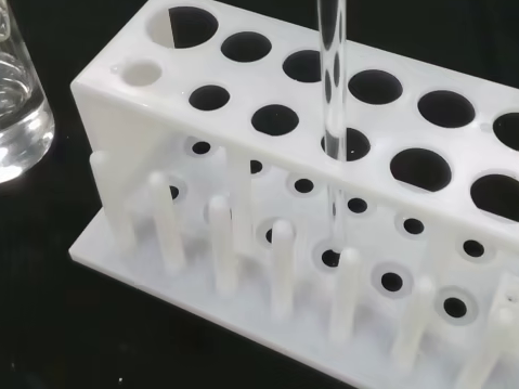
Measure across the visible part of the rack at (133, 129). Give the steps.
Physical size ~ 13.2 cm
Opposite edges: (306, 364), (396, 55)
Size in pixels = sqrt((396 - 306)**2 + (364 - 55)**2) = 322 px
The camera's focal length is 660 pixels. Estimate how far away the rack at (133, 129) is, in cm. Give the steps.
Distance = focal length * physical size / size in pixels = 660 * 13.2 / 322 = 27.1 cm
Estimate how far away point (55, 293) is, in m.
0.298
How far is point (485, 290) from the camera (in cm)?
29.1
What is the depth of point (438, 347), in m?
0.273
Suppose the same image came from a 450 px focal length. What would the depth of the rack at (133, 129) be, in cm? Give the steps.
Distance = focal length * physical size / size in pixels = 450 * 13.2 / 322 = 18.4 cm
